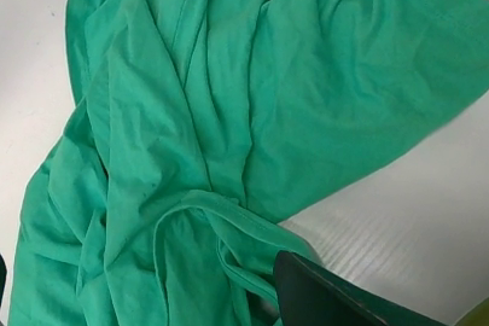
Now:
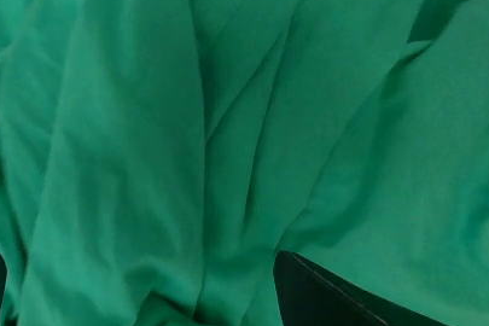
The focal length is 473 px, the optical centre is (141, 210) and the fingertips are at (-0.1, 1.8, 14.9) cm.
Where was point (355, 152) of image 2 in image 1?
[260, 60]
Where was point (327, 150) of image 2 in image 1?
[244, 64]
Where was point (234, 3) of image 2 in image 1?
[175, 20]
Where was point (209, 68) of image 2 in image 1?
[173, 52]
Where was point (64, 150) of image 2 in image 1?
[114, 107]
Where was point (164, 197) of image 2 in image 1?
[161, 108]
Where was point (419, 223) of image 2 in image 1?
[308, 80]
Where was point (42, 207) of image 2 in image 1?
[111, 143]
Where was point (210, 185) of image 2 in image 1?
[192, 106]
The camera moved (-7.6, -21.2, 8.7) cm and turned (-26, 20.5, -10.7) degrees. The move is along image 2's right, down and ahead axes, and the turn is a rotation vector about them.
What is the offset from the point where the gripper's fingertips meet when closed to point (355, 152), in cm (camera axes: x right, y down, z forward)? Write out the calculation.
Same point in image 1: (260, 60)
Lens distortion: small
Without the rotation = (260, 60) rotated by (26, -20.5, 10.7) degrees = (151, -208)
Parallax in y = -208 - 152 = -360 px
Pixels from centre = -208 - 210 = -418 px
Depth = (focal length * move down - pixels from centre * move ahead) / parallax = (473 * (-21.2) - (-418) * 8.7) / (-360) = (-10027.6 - (-3636.6)) / (-360) = -6391 / (-360) = 17.8 cm
Right of the camera = (x - centre x) * depth / focal length = (355 - 141) * 17.8 / 473 = 8.1 cm
Down from the camera = (y - centre y) * depth / focal length = (152 - 210) * 17.8 / 473 = -2.2 cm
From the fingertips = (right, down, depth) - fingertips = (8.1, -2.2, 17.8) - (-0.1, 1.8, 14.9) = (8.2, -4.0, 2.9) cm
Between the fingers? no
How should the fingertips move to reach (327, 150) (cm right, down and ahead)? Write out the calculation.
Same point in image 1: (244, 64)
Lens distortion: small
Without the rotation = (244, 64) rotated by (26, -20.5, 10.7) degrees = (131, -211)
Parallax in y = -211 - 150 = -361 px
Pixels from centre = -211 - 210 = -421 px
Depth = (focal length * move down - pixels from centre * move ahead) / parallax = (473 * (-21.2) - (-421) * 8.7) / (-361) = (-10027.6 - (-3662.7)) / (-361) = -6364.9 / (-361) = 17.6 cm
Right of the camera = (x - centre x) * depth / focal length = (327 - 141) * 17.6 / 473 = 6.9 cm
Down from the camera = (y - centre y) * depth / focal length = (150 - 210) * 17.6 / 473 = -2.2 cm
From the fingertips = (right, down, depth) - fingertips = (6.9, -2.2, 17.6) - (-0.1, 1.8, 14.9) = (7.0, -4.0, 2.7) cm
Between the fingers? no
